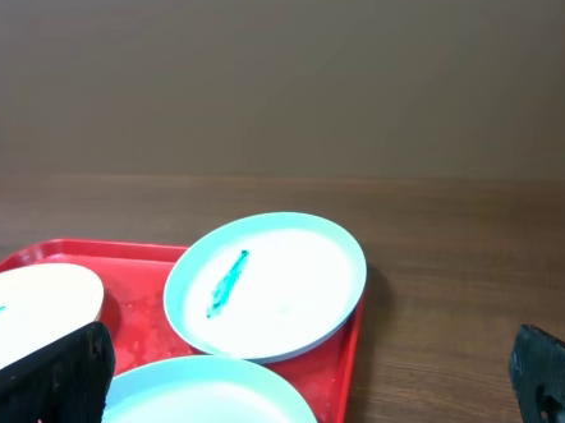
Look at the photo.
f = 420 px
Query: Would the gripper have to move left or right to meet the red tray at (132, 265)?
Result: left
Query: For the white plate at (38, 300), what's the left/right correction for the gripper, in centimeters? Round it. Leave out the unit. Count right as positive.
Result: -27
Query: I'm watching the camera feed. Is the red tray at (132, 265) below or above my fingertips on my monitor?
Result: above
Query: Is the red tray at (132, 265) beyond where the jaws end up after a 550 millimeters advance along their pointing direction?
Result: no
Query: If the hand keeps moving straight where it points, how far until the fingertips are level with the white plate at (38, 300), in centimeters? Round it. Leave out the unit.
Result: 25
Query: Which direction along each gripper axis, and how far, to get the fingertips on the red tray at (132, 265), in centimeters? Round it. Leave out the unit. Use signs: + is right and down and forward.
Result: -20, 19, 31
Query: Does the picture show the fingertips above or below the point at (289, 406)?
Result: above
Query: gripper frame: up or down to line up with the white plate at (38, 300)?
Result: down
